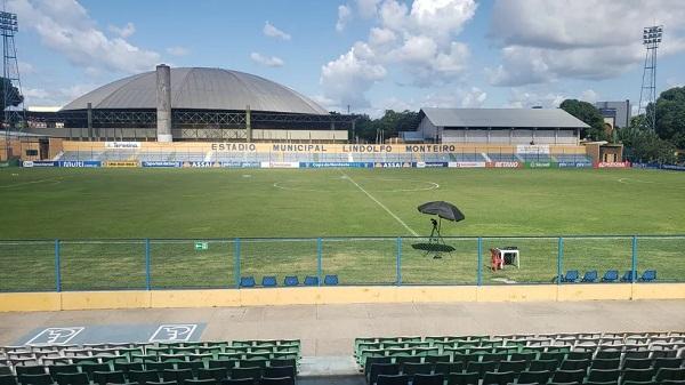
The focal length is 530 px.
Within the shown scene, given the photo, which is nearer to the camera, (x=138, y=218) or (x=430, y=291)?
(x=430, y=291)

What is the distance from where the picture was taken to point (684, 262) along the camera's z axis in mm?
20703

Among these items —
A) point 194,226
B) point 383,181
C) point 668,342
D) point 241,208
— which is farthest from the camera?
point 383,181

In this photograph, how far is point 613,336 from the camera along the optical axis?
36.4ft

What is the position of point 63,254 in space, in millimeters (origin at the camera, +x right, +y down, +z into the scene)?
(-11269, 2489, 21406)

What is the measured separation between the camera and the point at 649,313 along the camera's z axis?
48.6ft

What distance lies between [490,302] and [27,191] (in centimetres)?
4540

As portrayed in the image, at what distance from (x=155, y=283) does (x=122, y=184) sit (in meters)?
40.4

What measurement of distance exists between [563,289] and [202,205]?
27752mm

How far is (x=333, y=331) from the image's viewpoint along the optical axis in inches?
528

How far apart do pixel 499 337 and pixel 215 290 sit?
8188mm

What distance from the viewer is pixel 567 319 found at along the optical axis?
47.3 ft

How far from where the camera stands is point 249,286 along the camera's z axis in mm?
15867

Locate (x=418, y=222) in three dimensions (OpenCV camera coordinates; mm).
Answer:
(4430, 1732, 30938)

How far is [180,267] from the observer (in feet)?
63.8

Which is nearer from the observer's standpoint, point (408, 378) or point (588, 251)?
point (408, 378)

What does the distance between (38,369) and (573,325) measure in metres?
12.3

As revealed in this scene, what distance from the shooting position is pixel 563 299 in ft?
52.6

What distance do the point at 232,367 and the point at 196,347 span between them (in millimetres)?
1623

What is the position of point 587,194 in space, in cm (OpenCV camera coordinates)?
(2140, 20, 4634)

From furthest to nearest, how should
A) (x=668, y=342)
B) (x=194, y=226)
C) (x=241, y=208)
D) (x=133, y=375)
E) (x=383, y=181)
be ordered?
(x=383, y=181) → (x=241, y=208) → (x=194, y=226) → (x=668, y=342) → (x=133, y=375)

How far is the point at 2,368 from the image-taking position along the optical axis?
28.6 ft

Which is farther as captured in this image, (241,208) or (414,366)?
(241,208)
